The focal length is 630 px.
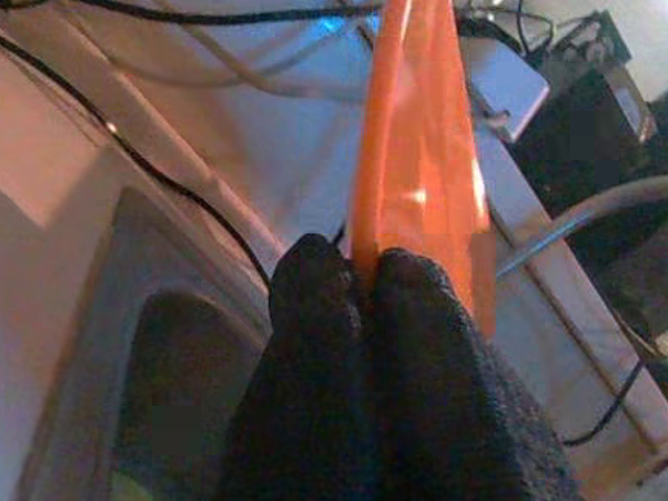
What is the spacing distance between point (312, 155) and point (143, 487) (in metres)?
0.296

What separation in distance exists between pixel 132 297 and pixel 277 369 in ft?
0.910

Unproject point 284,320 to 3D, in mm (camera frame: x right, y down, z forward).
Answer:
(-6, 9, 77)

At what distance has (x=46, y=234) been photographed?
28.8 centimetres

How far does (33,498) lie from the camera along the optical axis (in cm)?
17.9

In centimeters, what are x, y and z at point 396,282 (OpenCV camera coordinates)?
(0.8, 0.4, 8.5)

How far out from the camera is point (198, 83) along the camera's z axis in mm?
467

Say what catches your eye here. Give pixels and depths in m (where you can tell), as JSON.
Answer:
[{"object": "orange plate", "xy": [415, 159], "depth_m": 0.184}, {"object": "sink basin", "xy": [138, 374]}]

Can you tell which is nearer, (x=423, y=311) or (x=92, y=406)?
(x=423, y=311)

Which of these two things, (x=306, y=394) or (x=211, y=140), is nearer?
(x=306, y=394)

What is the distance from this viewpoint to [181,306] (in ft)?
1.298

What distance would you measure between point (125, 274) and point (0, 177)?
82 mm

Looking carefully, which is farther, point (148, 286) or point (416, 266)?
point (148, 286)

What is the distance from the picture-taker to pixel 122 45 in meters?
0.443

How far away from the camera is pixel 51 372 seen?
0.226 meters

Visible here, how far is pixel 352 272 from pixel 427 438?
0.033m

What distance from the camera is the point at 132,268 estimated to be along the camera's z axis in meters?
0.347

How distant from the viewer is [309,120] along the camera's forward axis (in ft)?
1.638
